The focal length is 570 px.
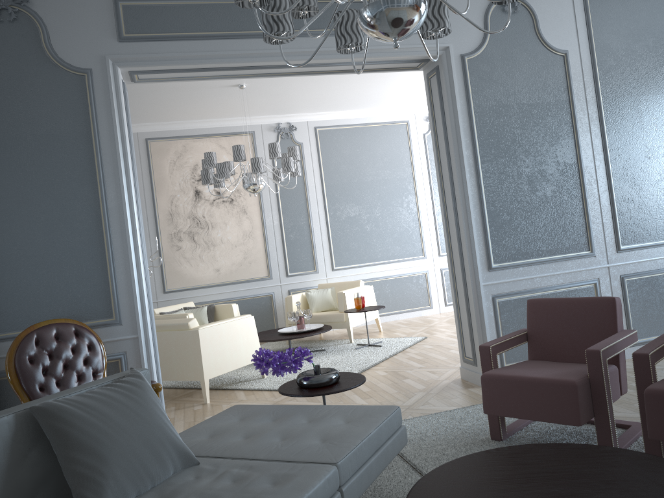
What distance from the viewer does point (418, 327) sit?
6.59 m

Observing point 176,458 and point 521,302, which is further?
point 521,302

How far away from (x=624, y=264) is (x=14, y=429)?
3.83 metres

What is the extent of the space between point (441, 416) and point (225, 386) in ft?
6.92

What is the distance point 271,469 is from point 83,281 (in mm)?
1906

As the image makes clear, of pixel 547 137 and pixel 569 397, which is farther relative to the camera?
pixel 547 137

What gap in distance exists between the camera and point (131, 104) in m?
5.91

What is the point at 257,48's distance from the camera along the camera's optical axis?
3464 millimetres

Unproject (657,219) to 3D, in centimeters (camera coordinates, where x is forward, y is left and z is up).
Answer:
(411, -233, 14)

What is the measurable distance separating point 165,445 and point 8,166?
6.83 ft

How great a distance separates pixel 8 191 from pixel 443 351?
3568 millimetres

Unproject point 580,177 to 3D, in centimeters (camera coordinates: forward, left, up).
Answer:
(397, -171, 43)

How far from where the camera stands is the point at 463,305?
12.7 feet

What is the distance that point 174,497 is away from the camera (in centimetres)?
162

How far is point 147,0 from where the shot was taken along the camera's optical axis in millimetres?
3306

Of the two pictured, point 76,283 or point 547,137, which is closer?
point 76,283

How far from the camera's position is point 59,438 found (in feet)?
5.13

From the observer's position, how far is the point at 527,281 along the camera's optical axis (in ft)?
12.6

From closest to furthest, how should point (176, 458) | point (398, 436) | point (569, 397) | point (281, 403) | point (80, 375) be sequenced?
point (176, 458) → point (398, 436) → point (569, 397) → point (80, 375) → point (281, 403)

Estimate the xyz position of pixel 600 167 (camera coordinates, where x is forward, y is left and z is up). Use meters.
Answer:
(4.02, -1.88, 0.50)

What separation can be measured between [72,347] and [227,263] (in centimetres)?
402

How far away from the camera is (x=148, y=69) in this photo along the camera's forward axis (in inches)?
132

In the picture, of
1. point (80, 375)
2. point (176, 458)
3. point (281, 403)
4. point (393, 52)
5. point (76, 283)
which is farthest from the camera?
point (281, 403)
